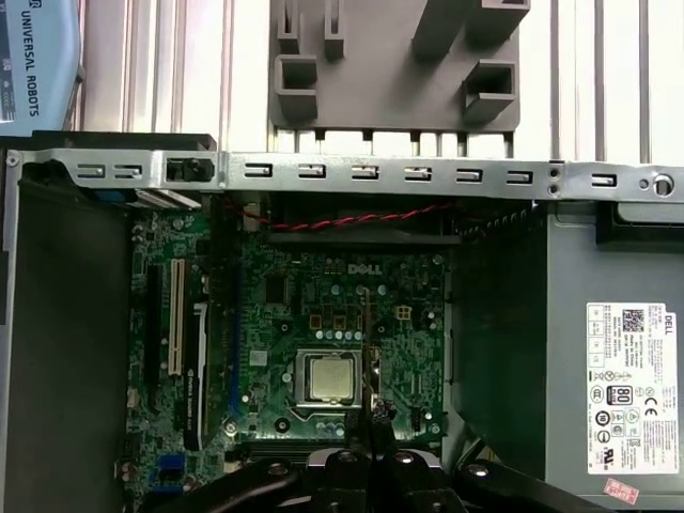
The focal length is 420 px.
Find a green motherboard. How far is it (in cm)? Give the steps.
Pixel: (250, 330)
Endpoints: (129, 360), (442, 366)
Apparent size = √((442 - 129)² + (366 - 360)²) = 313 px
Physical size ≈ 24.2 cm
Depth = focal length × physical size / apparent size = 420 × 24.2 / 313 = 32.5 cm
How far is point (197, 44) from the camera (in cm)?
34.7
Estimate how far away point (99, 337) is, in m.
0.285
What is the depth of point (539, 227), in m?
0.201
